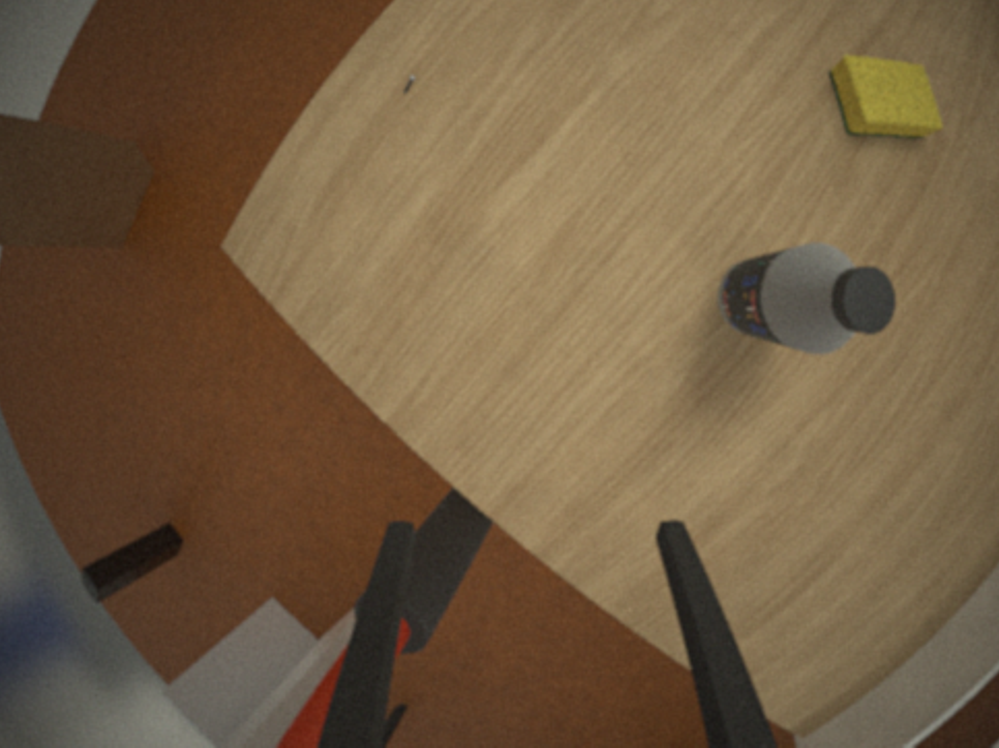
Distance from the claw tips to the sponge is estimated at 0.415 m.
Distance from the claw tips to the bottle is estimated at 0.172 m.
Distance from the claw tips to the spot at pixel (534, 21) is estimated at 0.404 m.
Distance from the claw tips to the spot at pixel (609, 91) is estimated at 0.346 m.
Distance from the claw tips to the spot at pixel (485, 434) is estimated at 0.272 m.
